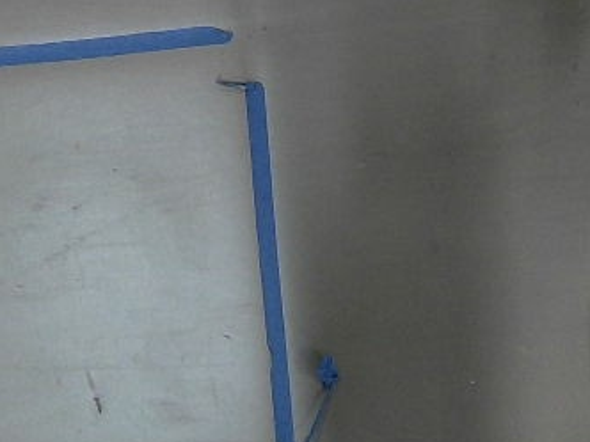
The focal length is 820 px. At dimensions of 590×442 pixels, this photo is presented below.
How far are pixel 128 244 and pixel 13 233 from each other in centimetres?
6.4

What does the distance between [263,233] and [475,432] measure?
157 millimetres

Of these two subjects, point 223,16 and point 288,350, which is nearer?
point 223,16

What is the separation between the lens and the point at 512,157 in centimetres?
43.4

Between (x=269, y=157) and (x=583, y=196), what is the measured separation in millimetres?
163

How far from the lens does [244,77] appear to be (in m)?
0.426

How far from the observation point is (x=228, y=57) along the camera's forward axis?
42.4 cm

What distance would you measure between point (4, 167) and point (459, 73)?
0.801 ft

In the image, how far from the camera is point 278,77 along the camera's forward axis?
0.426 metres

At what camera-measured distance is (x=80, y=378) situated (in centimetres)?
45.1

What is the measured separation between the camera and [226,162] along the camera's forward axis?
433 mm

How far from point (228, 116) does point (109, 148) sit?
0.066 m

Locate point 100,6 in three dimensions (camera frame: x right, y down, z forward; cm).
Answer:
(-10.1, -11.2, 41.9)

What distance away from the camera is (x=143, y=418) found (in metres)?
0.455

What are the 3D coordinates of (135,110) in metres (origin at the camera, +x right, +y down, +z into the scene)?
(-0.084, -0.058, 0.428)

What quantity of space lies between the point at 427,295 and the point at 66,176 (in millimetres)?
203

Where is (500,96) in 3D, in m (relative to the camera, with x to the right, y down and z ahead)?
(0.104, -0.064, 0.429)

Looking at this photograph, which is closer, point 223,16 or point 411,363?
point 223,16

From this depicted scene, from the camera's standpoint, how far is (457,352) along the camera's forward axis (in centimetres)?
45.1

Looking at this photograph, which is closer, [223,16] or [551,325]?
[223,16]

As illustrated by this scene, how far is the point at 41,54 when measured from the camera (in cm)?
42.3
